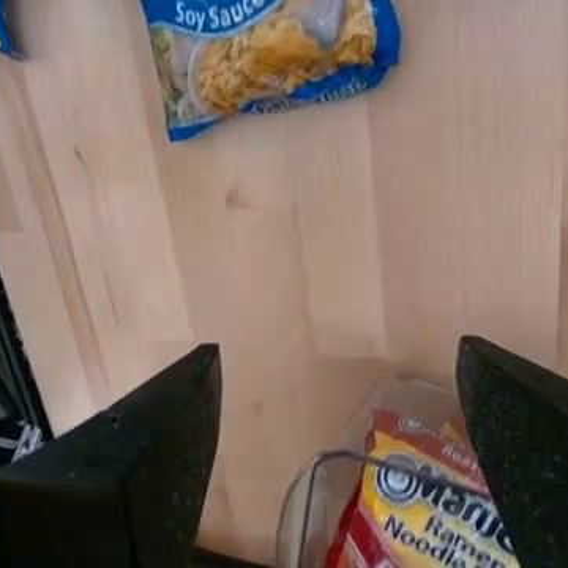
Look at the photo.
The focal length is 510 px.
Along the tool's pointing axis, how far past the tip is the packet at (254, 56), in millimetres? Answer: 177
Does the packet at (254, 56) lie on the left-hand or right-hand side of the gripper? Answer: left
